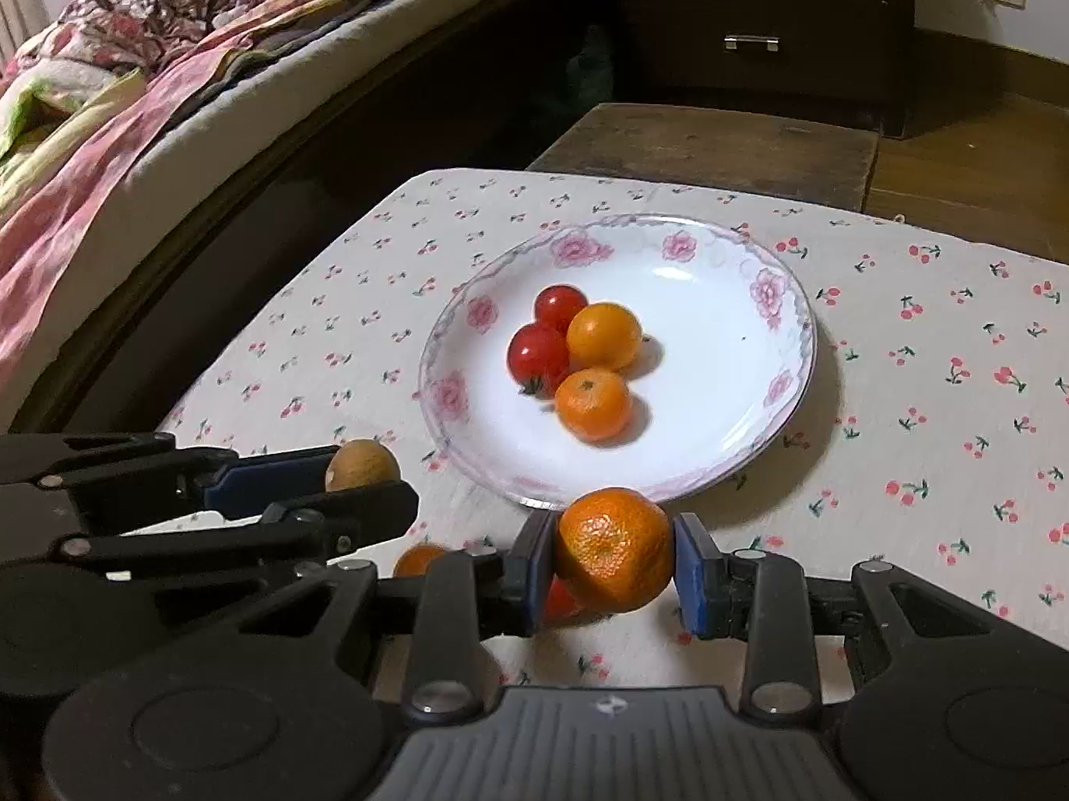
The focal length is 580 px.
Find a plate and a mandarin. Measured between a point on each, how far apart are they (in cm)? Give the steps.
Plate: at (450, 395), depth ≈ 27.4 cm
Mandarin: at (613, 546), depth ≈ 13.2 cm
Gap across the image ≈ 8.5 cm
Depth gap = 27.4 − 13.2 = 14.2 cm
Straight-line distance = √(gap across the image² + depth gap²) = √(8.5² + 14.2²) = 16.5 cm
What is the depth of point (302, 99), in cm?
43.3
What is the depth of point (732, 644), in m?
0.202
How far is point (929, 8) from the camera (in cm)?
94.0
